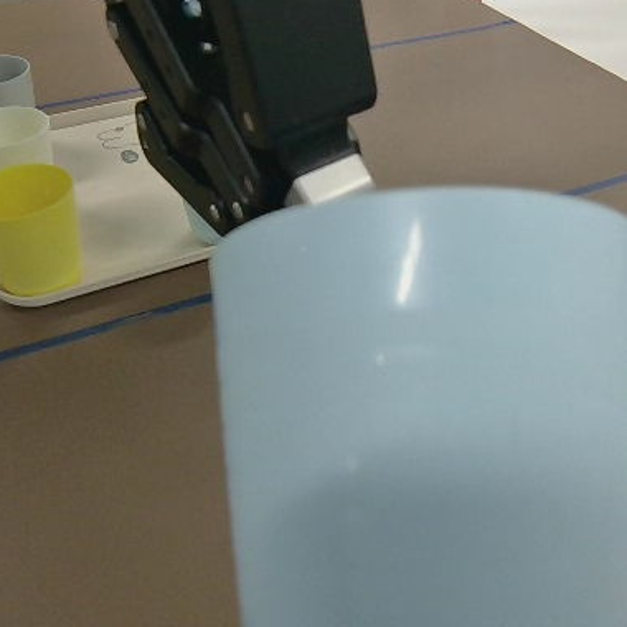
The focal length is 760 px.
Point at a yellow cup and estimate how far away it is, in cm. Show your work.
Pixel: (9, 230)
Edges: (12, 167), (31, 296)
Size in pixels = sqrt((31 - 12)^2 + (296 - 167)^2) = 130 px
Actual size ≈ 9.8 cm
Distance from the camera = focal length * actual size / size in pixels = 760 * 9.8 / 130 = 57.3 cm
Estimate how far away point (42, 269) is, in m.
0.56
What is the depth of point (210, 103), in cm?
20.5
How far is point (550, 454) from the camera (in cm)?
10.3
